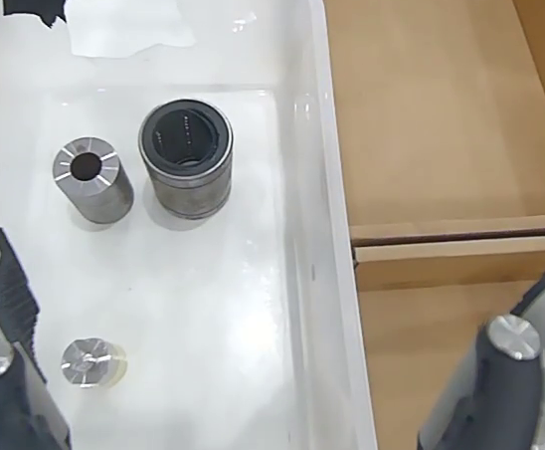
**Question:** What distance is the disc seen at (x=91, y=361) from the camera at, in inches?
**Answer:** approx. 9.7 inches

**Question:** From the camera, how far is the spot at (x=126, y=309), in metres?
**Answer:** approx. 0.301 metres

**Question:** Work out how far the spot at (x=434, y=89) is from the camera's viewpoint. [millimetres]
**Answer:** approx. 364 millimetres

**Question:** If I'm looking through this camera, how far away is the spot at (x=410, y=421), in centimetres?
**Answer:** approx. 29.0 centimetres

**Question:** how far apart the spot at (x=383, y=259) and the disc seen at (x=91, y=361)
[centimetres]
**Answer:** approx. 16.0 centimetres

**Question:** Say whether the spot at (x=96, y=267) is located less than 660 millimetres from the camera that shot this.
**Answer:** yes

